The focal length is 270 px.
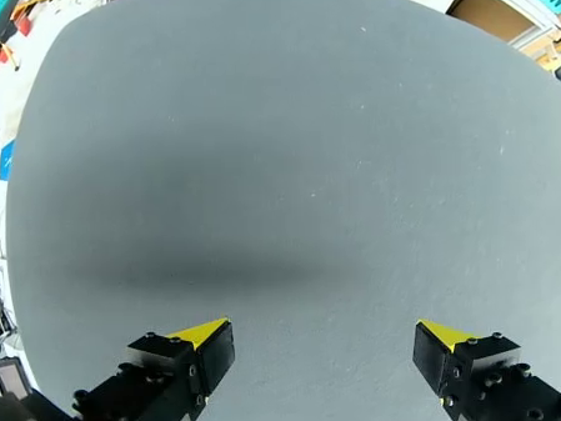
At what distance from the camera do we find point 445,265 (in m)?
0.204

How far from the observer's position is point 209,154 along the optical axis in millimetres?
204

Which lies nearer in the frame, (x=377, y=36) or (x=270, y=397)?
(x=270, y=397)

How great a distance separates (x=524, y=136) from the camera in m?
0.223

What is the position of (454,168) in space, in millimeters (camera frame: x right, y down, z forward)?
(164, -45, 213)

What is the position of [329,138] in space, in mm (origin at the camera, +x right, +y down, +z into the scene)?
(38, -60, 209)

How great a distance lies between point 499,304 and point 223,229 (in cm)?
29.5

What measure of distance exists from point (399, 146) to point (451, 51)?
169mm

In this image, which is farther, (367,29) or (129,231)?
(367,29)

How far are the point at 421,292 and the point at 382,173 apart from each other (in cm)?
11.2

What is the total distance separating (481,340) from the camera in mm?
64

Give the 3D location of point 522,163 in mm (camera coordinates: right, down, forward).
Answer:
(291, -69, 219)

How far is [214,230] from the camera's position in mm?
200

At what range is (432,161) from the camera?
21.2 centimetres

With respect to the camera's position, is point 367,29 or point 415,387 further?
point 367,29

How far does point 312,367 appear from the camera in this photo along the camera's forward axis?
0.193 metres

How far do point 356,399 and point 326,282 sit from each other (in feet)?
0.397

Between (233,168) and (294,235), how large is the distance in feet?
0.233

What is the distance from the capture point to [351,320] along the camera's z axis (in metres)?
0.198

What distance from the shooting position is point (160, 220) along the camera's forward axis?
0.651 feet

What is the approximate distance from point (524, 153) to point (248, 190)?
33.0cm
